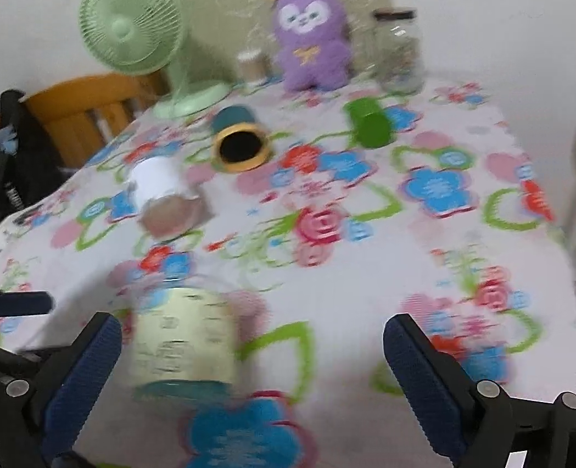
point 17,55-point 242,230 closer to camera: point 242,230
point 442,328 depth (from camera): 21.2 cm
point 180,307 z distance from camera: 18.2 cm
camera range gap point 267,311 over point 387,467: 9.9 cm
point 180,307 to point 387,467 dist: 15.3 cm
